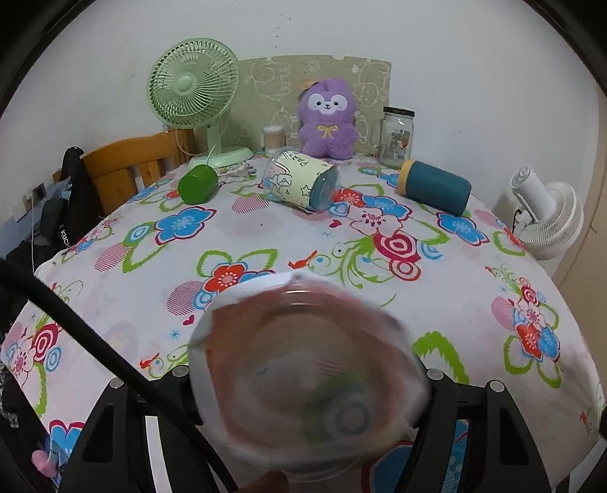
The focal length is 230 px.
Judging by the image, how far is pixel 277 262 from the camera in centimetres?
20.5

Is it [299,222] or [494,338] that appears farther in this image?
[299,222]

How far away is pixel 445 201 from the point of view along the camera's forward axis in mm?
283

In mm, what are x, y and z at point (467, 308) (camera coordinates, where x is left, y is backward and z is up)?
(-133, -156, -36)

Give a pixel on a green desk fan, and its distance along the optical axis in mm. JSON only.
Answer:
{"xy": [194, 95], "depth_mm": 340}

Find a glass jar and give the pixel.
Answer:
[397,137]

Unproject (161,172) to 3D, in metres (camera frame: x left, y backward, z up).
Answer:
(0.488, -0.637, 0.312)

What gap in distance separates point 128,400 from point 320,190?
0.255 meters

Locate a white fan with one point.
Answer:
(546, 216)

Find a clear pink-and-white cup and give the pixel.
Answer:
[307, 376]

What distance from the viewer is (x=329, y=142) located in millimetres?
482

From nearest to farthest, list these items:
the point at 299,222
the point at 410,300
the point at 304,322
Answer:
1. the point at 304,322
2. the point at 410,300
3. the point at 299,222

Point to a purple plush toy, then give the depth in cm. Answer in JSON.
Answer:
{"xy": [328, 120], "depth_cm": 45.6}

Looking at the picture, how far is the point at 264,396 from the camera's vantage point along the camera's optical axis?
81mm

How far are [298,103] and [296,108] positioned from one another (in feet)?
0.052

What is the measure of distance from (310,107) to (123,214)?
0.461 metres

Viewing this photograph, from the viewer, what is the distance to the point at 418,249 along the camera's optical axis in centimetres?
21.9

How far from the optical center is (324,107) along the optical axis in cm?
45.1

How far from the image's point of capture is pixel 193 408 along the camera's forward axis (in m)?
0.066

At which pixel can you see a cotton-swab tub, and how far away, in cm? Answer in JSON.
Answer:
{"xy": [274, 137], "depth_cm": 54.0}

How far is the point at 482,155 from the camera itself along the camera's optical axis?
51.4 cm

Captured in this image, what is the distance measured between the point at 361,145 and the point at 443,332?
57.6 cm

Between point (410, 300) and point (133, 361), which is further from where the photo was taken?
point (410, 300)
